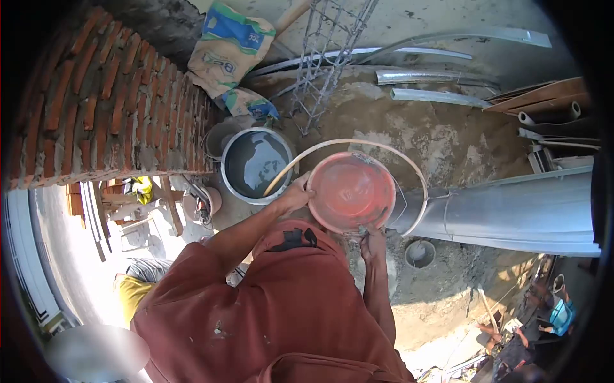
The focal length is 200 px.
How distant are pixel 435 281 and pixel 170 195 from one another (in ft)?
6.695

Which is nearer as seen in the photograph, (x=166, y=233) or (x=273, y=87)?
(x=273, y=87)

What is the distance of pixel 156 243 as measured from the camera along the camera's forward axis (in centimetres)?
144.8

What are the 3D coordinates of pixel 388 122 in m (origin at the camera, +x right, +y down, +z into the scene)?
(0.573, -0.525, 1.220)

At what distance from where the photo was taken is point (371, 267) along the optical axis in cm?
47.1

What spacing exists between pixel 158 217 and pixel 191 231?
1.335ft

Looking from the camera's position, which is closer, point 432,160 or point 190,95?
point 190,95

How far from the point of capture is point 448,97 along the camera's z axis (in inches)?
26.62

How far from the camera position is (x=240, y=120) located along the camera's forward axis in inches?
44.65

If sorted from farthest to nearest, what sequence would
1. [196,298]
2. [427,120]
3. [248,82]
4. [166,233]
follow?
[166,233]
[248,82]
[427,120]
[196,298]

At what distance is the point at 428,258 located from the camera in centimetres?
126.0

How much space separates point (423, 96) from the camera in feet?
2.244

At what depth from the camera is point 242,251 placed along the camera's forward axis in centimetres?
39.4

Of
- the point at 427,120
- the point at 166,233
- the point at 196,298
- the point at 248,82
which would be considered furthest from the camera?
the point at 166,233

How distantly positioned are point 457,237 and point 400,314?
1.290 m

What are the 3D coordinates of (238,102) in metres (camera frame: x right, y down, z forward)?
(-0.406, -0.575, 1.033)

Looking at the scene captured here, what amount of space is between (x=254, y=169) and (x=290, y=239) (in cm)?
71.7

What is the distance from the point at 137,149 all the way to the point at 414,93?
43.72 inches

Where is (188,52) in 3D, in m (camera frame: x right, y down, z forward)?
(-0.633, -0.789, 0.699)

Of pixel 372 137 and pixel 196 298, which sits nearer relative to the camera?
pixel 196 298

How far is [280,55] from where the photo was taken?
3.106 feet

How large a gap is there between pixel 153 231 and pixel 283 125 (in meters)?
1.548

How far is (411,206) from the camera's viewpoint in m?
1.021
